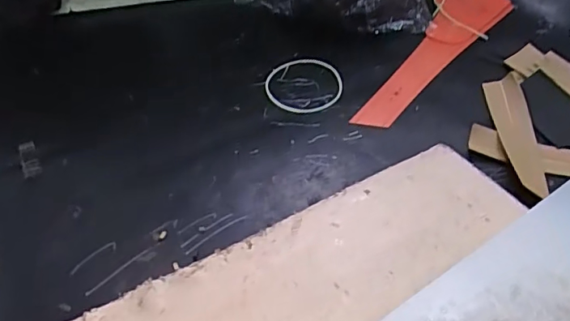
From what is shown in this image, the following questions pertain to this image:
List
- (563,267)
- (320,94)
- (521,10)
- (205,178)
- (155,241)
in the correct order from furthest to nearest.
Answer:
(521,10)
(320,94)
(205,178)
(155,241)
(563,267)

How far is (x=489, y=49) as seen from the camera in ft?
1.640

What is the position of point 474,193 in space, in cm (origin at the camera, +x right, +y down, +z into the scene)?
(12.1, 2.1, 33.4)

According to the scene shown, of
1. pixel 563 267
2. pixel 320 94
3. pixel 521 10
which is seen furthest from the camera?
pixel 521 10

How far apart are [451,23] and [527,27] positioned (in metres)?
0.074

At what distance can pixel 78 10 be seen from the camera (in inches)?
23.87

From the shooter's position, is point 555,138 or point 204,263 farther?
point 555,138

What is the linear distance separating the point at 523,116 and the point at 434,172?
0.116m

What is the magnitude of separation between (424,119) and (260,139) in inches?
5.31

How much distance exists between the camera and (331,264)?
294mm

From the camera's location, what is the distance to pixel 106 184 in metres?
0.393

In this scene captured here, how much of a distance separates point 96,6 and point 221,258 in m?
0.422

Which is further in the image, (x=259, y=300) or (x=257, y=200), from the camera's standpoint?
(x=257, y=200)

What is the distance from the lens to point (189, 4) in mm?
621

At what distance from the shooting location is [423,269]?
29.1 centimetres

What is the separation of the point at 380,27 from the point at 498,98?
0.145 meters

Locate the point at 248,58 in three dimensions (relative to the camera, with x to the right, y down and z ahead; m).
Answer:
(-0.036, -0.101, 0.520)

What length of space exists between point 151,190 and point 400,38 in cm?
29.6

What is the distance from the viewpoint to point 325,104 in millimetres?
447

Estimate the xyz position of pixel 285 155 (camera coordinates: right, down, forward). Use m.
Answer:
(0.000, -0.004, 0.400)

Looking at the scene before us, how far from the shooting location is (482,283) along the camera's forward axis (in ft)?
0.845

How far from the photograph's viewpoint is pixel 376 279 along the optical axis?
0.935ft

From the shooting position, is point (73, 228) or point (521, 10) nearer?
point (73, 228)
